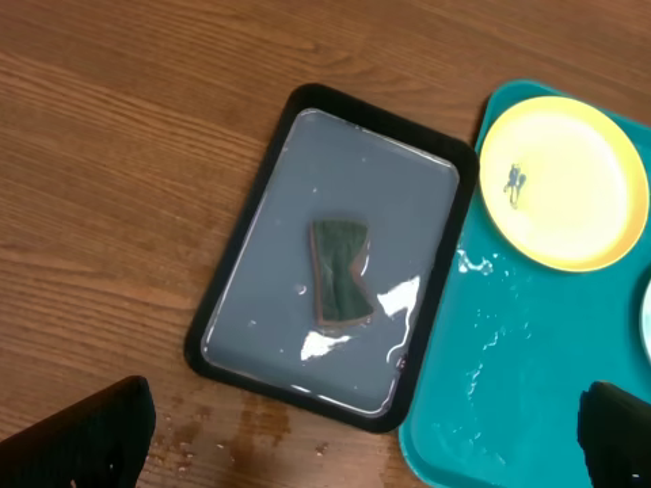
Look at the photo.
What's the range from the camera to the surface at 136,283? Its depth is about 391 mm.
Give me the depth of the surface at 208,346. I'd say 379 mm.
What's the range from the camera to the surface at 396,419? I'd say 368 mm.
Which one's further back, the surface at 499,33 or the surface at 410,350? The surface at 499,33 is the more distant one.
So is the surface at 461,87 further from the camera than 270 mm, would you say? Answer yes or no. yes
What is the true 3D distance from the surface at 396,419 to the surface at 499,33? It's about 423 mm.
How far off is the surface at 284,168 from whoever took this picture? It's about 416 mm away.
